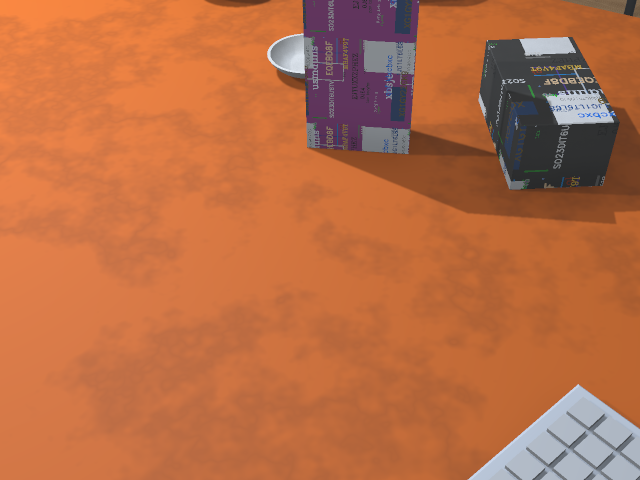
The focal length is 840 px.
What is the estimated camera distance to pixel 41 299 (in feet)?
1.978

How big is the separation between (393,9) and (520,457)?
34.4 centimetres

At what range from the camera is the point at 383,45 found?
65.7cm

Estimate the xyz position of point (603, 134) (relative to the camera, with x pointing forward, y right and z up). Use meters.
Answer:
(0.653, 0.222, 0.082)

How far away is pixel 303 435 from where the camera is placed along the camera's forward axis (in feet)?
1.685

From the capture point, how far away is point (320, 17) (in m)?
0.648

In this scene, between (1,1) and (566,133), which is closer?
(566,133)

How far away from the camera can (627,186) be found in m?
0.688

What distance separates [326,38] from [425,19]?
0.280 meters

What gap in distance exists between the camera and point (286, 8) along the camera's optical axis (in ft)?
3.049

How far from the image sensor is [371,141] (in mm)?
721

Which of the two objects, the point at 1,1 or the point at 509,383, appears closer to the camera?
the point at 509,383

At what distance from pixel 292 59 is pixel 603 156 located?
1.075 feet

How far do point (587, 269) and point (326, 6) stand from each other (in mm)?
280

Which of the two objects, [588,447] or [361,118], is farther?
[361,118]

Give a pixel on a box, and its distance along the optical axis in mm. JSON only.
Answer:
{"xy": [546, 114], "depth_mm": 654}

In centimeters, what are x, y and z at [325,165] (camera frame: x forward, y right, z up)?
(71.5, 0.5, 6.4)

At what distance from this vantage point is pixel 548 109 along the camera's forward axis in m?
0.659
